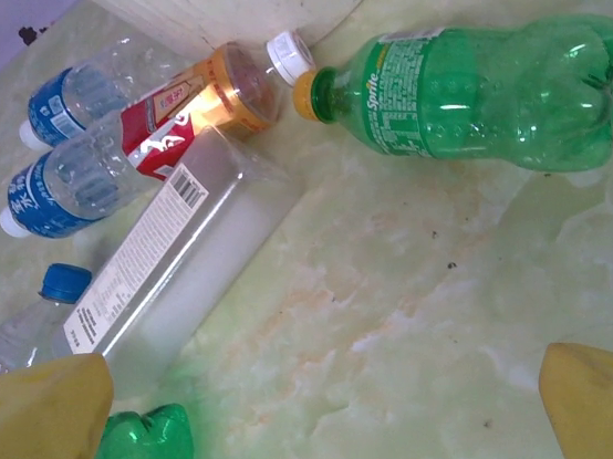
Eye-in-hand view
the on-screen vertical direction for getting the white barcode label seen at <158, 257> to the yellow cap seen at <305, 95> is up
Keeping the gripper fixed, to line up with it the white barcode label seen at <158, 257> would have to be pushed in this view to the right.
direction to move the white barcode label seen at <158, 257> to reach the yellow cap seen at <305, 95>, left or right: right
